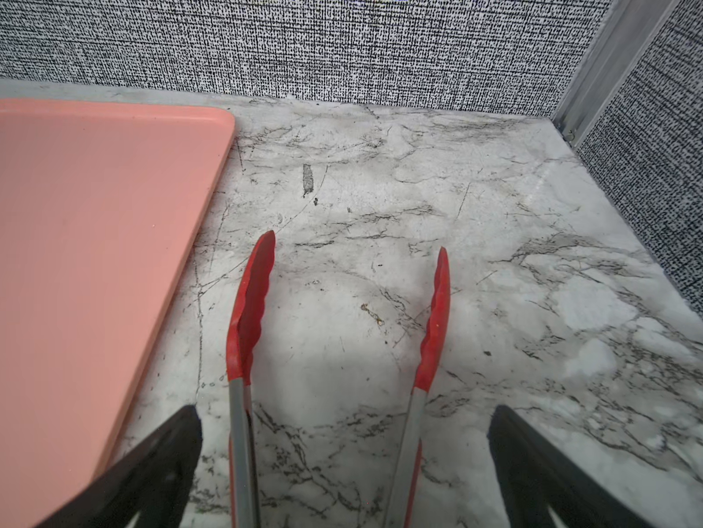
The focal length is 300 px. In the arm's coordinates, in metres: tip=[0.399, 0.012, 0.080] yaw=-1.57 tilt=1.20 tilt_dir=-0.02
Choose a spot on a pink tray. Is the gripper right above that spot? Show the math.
Pink tray: pixel (75, 188)
Where the gripper would land: (336, 464)
Error right in the image ≈ -0.219 m
Error up in the image ≈ 0.178 m
Image right, in the arm's axes = (cos(yaw), sin(yaw)) = (cos(-1.57), sin(-1.57)) = (0.001, -1.000)
Image up, in the arm's axes = (-sin(yaw), cos(yaw)) = (1.000, 0.001)
Move = error right × image right + error up × image up = -0.219 × (0.001, -1.000) + 0.178 × (1.000, 0.001) = (0.178, 0.219) m
Target = tip + move = (0.399, 0.012) + (0.178, 0.219) = (0.577, 0.231) m
Distance to move = √(0.178² + 0.219²) = 0.282 m
Lined up (within 0.02 m)? 0.282 ≥ 0.02, so no
